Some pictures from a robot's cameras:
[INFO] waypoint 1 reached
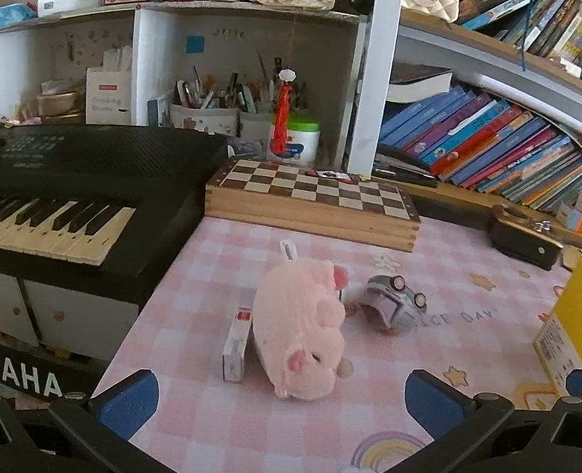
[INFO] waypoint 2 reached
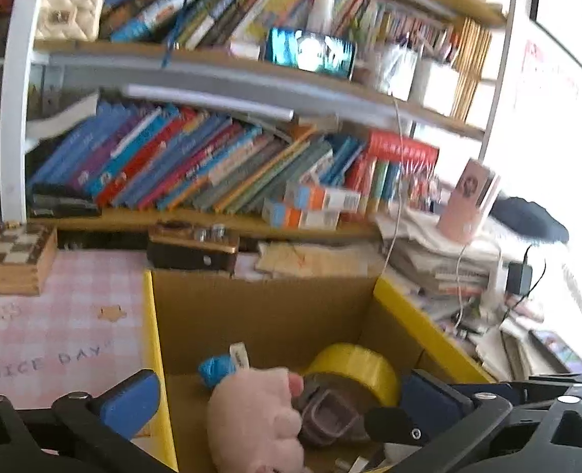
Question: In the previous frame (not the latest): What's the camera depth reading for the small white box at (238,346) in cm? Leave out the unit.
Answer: 27.0

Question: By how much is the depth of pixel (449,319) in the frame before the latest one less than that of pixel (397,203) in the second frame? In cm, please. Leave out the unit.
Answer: 41.9

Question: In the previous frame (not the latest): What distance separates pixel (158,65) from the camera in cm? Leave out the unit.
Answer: 69.8

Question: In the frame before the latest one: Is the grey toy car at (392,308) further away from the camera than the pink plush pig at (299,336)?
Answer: yes

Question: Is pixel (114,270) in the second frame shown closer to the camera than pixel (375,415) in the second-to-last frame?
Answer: no

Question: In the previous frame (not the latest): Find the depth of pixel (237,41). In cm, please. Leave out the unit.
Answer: 79.2

